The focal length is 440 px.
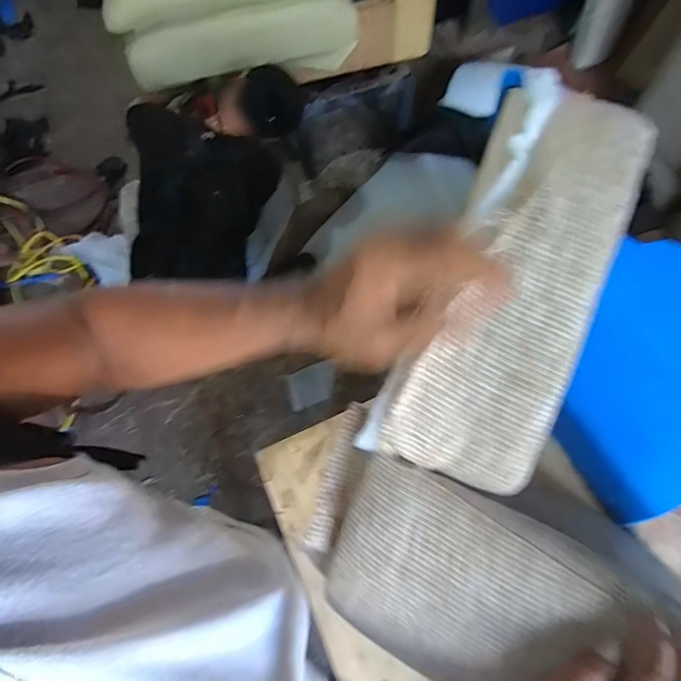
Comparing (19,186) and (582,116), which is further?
(19,186)

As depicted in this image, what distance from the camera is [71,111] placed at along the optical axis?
2035 mm

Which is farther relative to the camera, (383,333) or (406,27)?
(406,27)

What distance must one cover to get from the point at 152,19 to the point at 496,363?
1.388 meters

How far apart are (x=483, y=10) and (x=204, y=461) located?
2.192m

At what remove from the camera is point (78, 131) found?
2040 mm

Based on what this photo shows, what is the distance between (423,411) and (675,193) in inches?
65.76

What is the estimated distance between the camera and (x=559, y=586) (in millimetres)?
355

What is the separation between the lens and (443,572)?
14.73 inches

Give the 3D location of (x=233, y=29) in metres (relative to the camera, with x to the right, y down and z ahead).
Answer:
(-0.307, -0.891, 1.272)

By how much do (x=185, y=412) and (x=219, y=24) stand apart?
1.153m

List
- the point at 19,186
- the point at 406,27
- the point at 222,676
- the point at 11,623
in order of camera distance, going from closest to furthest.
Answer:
the point at 11,623 → the point at 222,676 → the point at 406,27 → the point at 19,186

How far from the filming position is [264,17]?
1261mm

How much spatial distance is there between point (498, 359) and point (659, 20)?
2.253 m

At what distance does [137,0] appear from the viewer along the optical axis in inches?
46.30

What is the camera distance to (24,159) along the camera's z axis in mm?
1899

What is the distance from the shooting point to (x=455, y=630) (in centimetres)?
36.8

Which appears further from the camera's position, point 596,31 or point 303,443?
point 596,31

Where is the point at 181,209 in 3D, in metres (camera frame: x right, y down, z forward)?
(-0.399, -0.330, 1.116)

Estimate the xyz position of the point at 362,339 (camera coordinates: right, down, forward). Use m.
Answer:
(0.015, -0.001, 0.300)

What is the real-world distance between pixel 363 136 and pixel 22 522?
2.013 meters

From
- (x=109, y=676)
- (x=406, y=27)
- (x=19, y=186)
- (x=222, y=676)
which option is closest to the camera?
(x=109, y=676)

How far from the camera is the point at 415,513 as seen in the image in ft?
1.278
